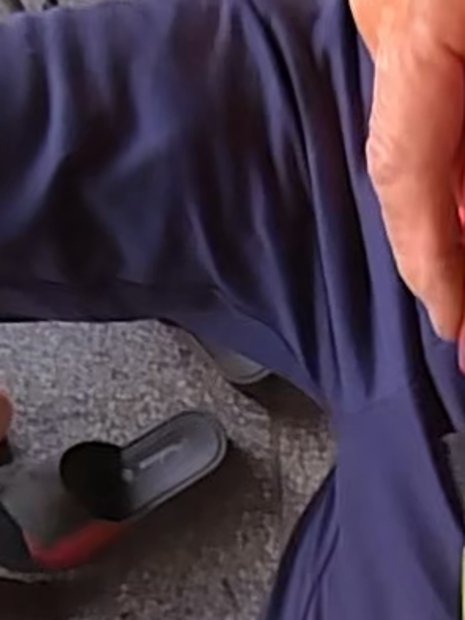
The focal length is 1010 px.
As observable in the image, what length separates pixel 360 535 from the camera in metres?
0.392

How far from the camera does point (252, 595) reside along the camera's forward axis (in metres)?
0.857

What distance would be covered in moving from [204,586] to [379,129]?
0.700 meters

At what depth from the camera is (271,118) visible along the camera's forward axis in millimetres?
382

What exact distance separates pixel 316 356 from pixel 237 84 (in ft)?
0.371

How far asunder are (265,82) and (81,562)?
585 mm

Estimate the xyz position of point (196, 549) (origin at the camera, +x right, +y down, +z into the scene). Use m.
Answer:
(-0.032, 0.206, 0.872)

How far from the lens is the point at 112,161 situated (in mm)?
370

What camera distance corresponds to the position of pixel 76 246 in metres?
0.391

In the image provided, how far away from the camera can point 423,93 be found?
214 mm

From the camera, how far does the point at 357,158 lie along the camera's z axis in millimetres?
390

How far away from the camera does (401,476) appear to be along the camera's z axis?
1.235ft

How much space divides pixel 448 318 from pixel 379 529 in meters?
0.173

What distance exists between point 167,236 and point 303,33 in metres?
0.098

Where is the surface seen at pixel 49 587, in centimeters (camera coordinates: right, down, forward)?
(-15.3, 23.2, 84.5)

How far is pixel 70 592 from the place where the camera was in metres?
0.856

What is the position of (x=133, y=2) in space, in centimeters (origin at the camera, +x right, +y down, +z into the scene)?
(-4.0, -12.5, 40.5)
